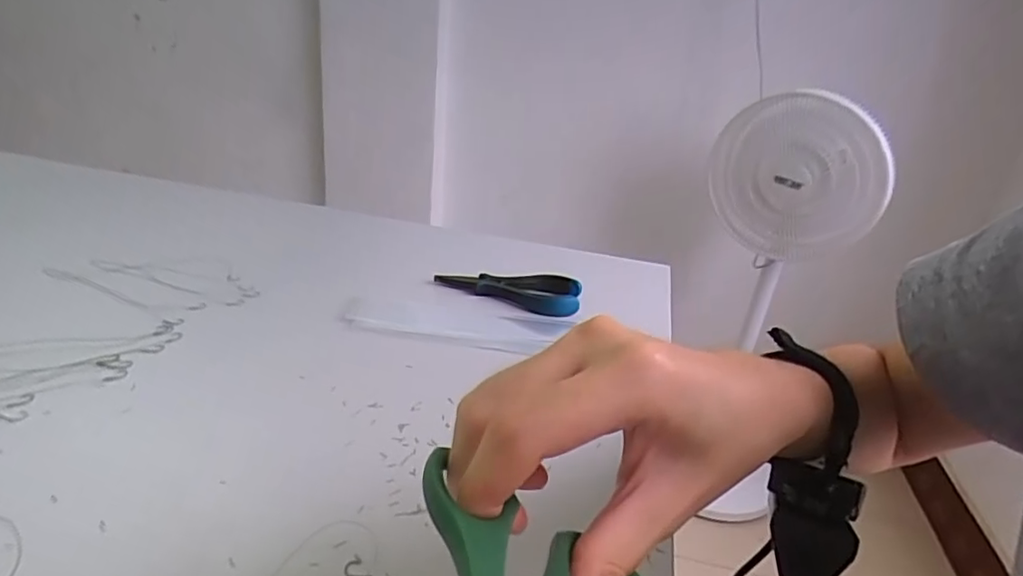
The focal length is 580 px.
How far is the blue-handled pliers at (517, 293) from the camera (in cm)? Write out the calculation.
Opposite edges: (434, 280), (581, 284)
Physical size across the view ≈ 13.1 cm
Apparent size = √((581 − 434)² + (284 − 280)²) = 147 px
Depth = focal length × physical size ÷ apparent size = 580 × 13.1 ÷ 147 = 51.7 cm
